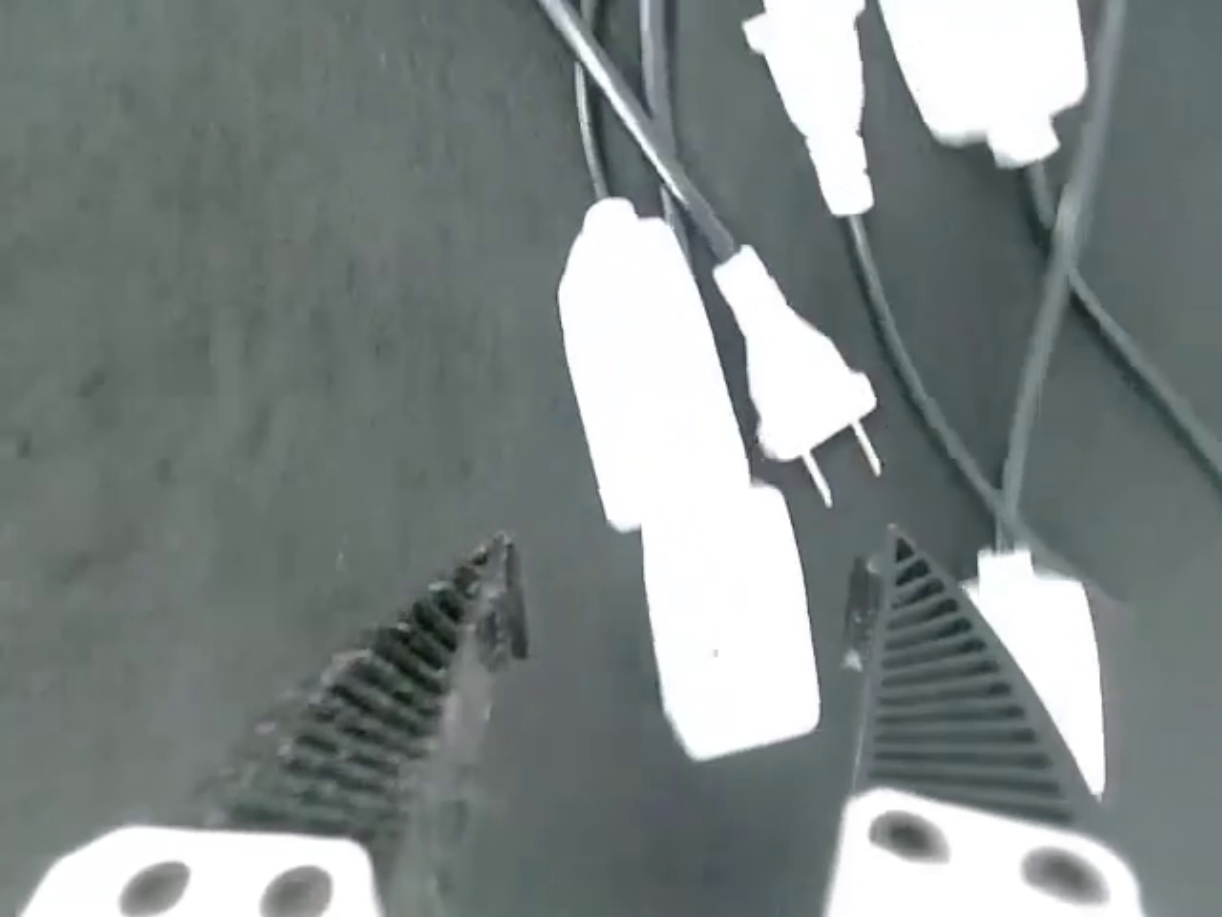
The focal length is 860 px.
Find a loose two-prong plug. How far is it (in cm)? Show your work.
Position in the image: (802, 383)
Endpoints: (754, 408), (829, 340)
Size in pixels = sqrt((829 - 754)^2 + (408 - 340)^2) = 101 px
Actual size: about 2.1 cm
Distance = focal length * actual size / size in pixels = 860 * 2.1 / 101 = 17.9 cm
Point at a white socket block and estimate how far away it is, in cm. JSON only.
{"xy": [736, 640], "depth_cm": 19.2}
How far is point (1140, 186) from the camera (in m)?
0.202
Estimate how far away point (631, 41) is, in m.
0.170
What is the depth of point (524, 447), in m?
0.181
